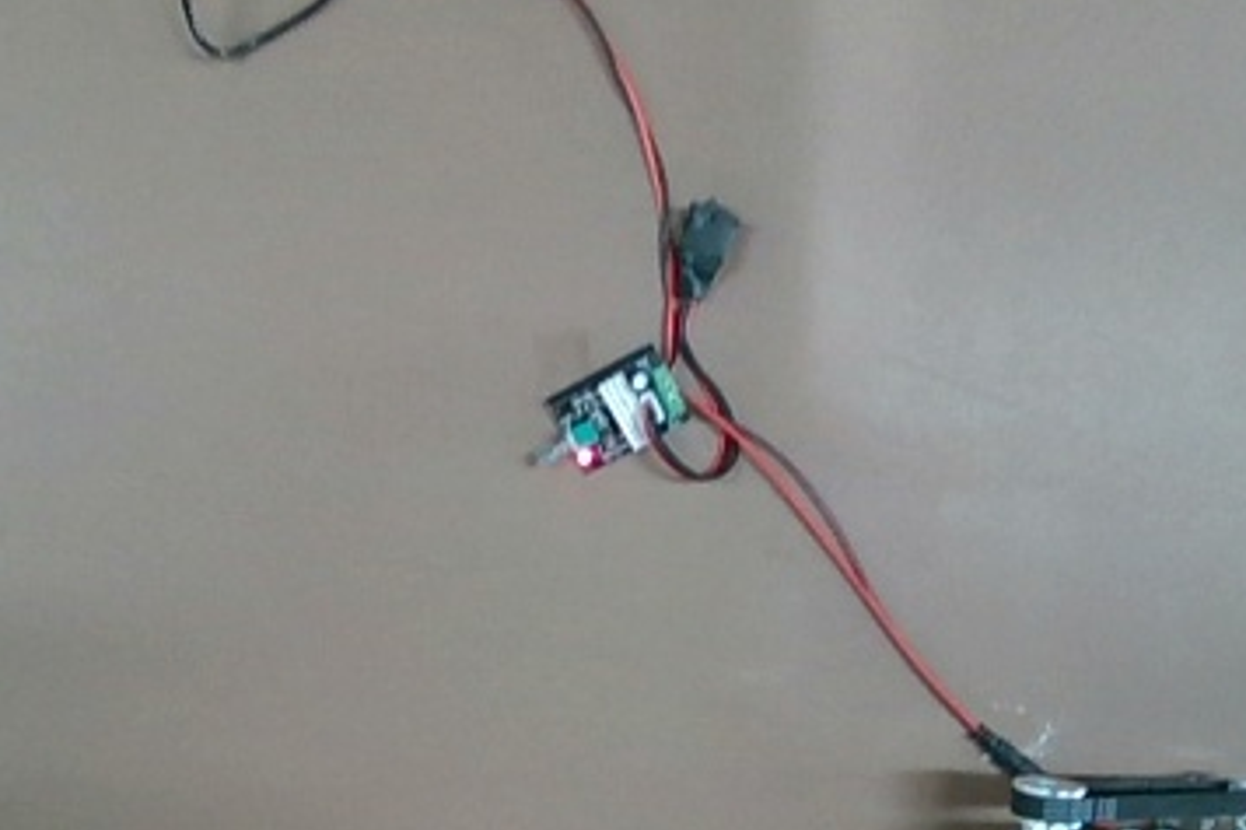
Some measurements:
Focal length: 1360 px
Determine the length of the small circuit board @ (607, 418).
5.5cm.

